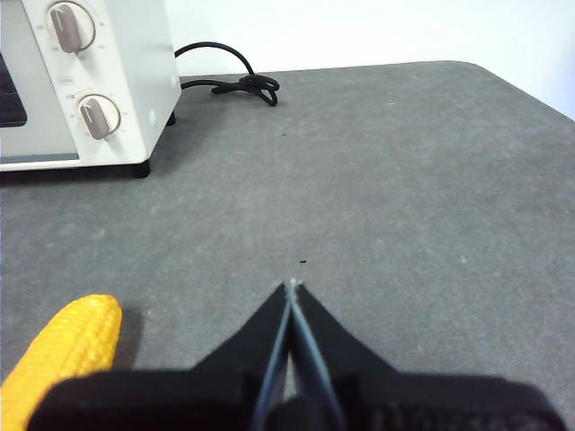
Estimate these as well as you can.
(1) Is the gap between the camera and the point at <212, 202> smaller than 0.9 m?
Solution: Yes.
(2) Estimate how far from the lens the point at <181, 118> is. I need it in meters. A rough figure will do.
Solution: Roughly 0.57 m.
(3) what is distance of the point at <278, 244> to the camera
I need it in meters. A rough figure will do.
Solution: Roughly 0.33 m.
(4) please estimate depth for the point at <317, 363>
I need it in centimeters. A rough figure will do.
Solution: Roughly 8 cm.
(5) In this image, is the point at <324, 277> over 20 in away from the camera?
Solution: No.
